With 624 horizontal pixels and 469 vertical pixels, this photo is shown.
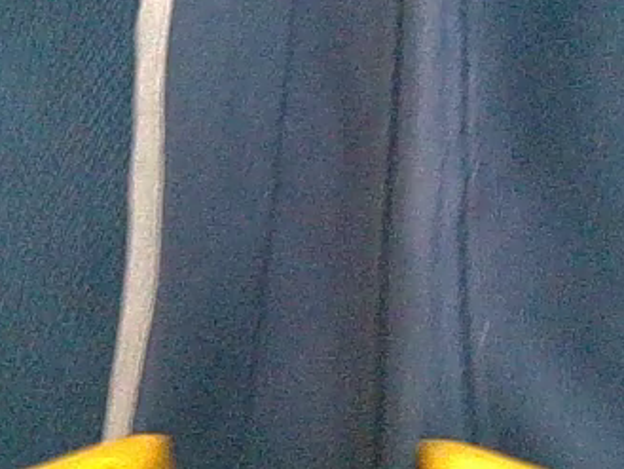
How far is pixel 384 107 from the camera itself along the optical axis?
11.6cm

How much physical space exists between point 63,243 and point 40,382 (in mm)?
27

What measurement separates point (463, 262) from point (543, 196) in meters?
0.02

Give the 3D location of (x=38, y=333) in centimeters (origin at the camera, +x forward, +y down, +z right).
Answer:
(14.4, 1.9, -5.3)

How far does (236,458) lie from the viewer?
0.11m

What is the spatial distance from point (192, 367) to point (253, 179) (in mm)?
31

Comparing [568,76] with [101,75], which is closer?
[568,76]

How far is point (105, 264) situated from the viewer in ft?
0.47

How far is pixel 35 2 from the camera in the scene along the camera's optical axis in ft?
0.53

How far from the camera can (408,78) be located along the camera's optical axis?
4.54 inches

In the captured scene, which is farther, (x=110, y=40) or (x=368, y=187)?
(x=110, y=40)

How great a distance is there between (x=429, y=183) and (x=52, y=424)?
0.08 metres

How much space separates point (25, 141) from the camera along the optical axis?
155 mm

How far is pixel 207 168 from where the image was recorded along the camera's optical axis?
0.404 feet

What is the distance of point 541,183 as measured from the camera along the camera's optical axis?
0.410ft

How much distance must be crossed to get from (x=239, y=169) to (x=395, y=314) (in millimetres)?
36

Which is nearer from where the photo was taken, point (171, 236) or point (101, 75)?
point (171, 236)

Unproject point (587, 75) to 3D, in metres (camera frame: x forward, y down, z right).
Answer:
(0.127, -0.027, 0.046)

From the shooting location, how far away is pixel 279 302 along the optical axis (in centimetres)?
11.3

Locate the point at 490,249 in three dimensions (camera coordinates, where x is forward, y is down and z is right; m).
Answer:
(0.121, 0.002, 0.029)

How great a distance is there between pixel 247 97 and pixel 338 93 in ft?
0.05
